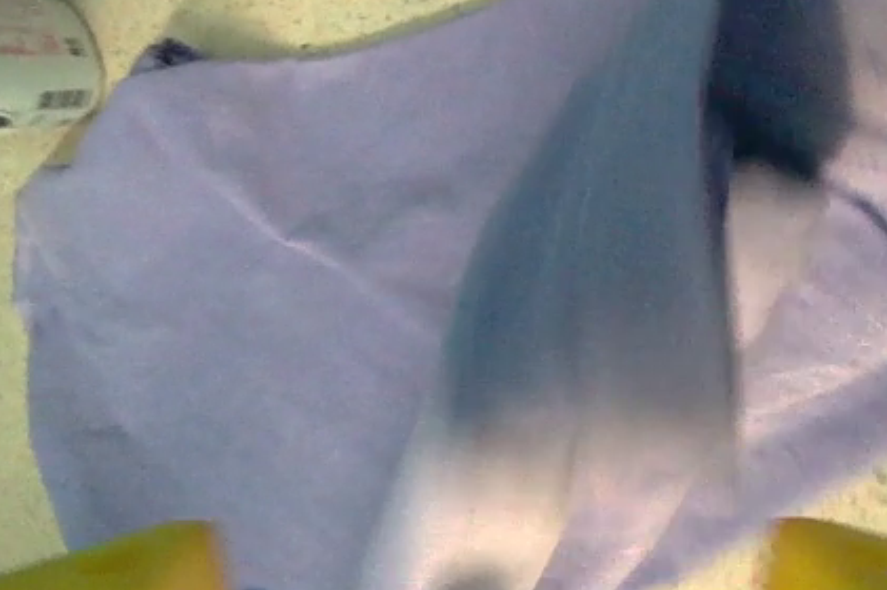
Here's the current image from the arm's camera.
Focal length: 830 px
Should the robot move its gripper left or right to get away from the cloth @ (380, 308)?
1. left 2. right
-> 2. right
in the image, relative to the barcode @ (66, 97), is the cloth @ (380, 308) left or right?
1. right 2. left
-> 1. right
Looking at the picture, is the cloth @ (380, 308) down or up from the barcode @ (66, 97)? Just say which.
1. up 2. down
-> 2. down
